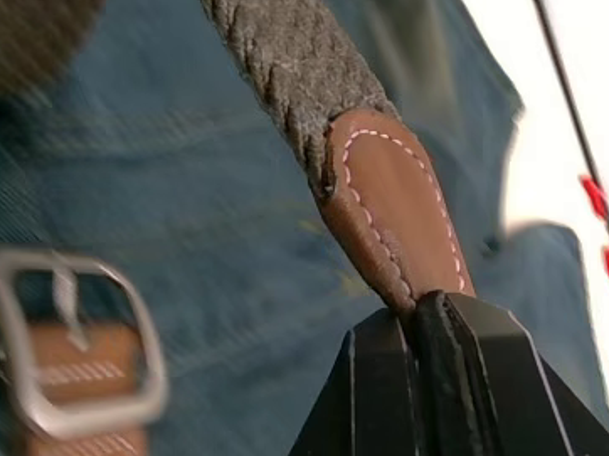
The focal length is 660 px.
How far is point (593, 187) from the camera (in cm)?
64.3
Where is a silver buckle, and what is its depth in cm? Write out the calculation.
Position in the image: (90, 418)
Endpoints: (58, 252), (101, 431)
Span in the image = √((101 - 58)² + (431 - 252)²) = 184 px
Physical span ≈ 4.6 cm
Depth = focal length × physical span / span in the image = 660 × 4.6 / 184 = 16.5 cm
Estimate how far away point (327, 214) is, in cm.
9.0
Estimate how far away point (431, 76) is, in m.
0.365
